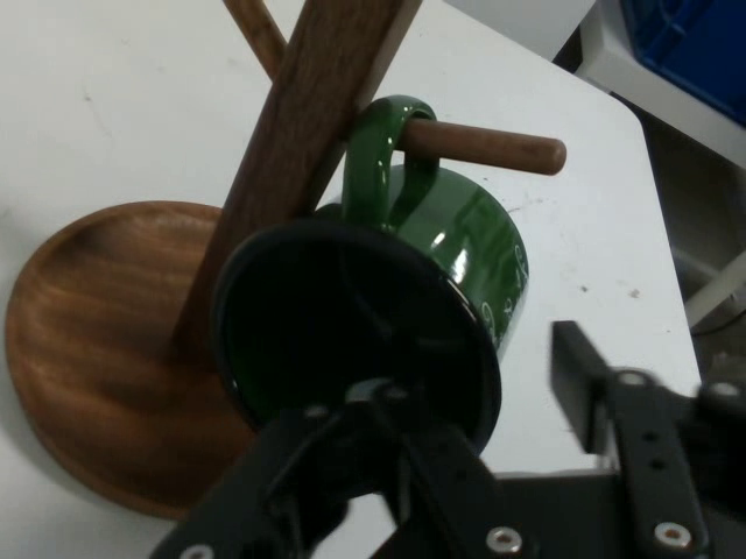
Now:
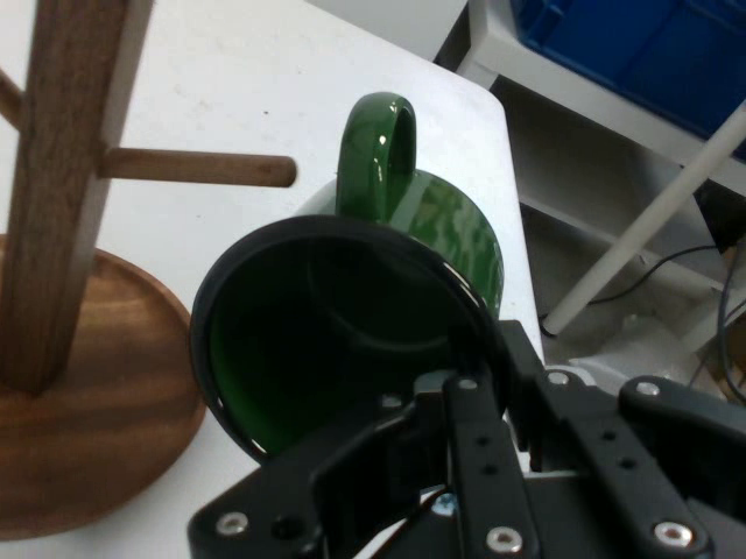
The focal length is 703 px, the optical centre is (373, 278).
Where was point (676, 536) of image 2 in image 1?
on the gripper
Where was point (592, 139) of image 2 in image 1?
[693, 167]
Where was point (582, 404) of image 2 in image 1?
on the gripper
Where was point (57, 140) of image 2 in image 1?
[316, 88]
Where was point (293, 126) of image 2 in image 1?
hidden
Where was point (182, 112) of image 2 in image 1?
hidden
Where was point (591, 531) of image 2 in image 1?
on the gripper
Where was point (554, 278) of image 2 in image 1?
hidden
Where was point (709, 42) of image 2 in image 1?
out of view
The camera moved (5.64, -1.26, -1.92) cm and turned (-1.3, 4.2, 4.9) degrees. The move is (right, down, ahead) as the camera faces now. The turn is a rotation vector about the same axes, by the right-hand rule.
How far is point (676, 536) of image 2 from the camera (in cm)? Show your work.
Match in image 1: it moves with the camera, so can't triangulate
Depth by eye: about 9.3 cm
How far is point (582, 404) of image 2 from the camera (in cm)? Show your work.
Match in image 1: it moves with the camera, so can't triangulate
Depth by eye: about 13.6 cm
